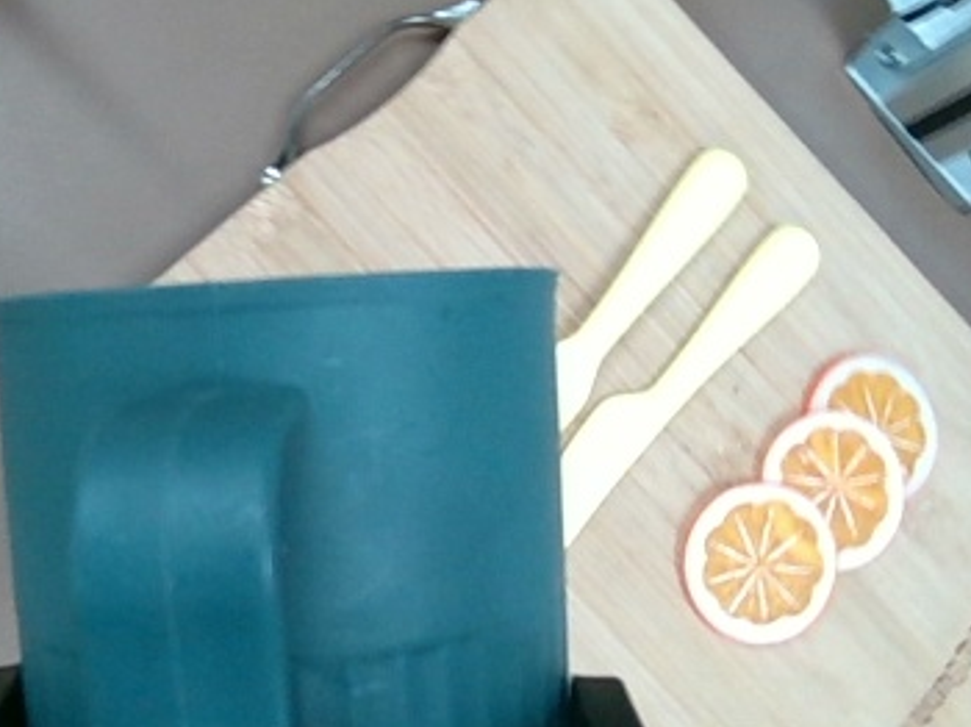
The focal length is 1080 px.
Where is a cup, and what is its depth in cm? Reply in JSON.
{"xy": [287, 492], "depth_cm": 10.7}
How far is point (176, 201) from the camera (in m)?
0.386
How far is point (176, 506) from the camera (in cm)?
9.6
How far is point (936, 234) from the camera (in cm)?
45.1
